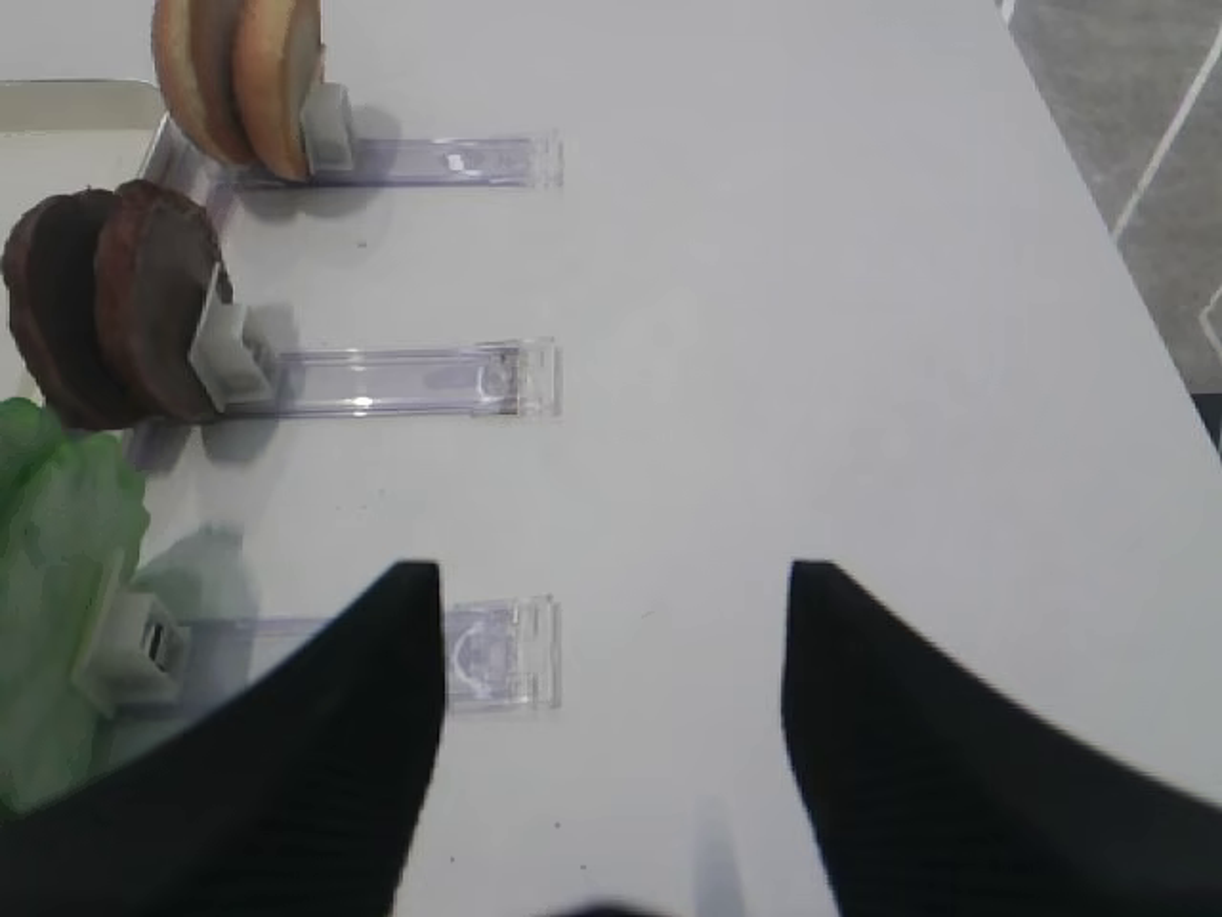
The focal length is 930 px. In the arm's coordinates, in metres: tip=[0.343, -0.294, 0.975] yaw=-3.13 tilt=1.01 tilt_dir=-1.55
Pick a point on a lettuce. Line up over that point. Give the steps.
Lettuce: pixel (60, 572)
Going straight down, the gripper lands at: (617, 898)
Gap right in the picture ≈ -0.144 m
Gap up in the picture ≈ 0.063 m
Picture right, in the arm's axes = (cos(yaw), sin(yaw)) = (cos(-3.13), sin(-3.13)) = (-1.000, -0.012)
Picture up, in the arm's axes = (-sin(yaw), cos(yaw)) = (0.012, -1.000)
Move = gap right × picture right + gap up × picture up = -0.144 × (-1.000, -0.012) + 0.063 × (0.012, -1.000) = (0.145, -0.061) m
Target = tip + move = (0.343, -0.294) + (0.145, -0.061) = (0.488, -0.355) m
Distance to move = √(0.145² + (-0.061)²) = 0.157 m
Lined up before moving (within 0.02 m)? 0.157 ≥ 0.02, so no
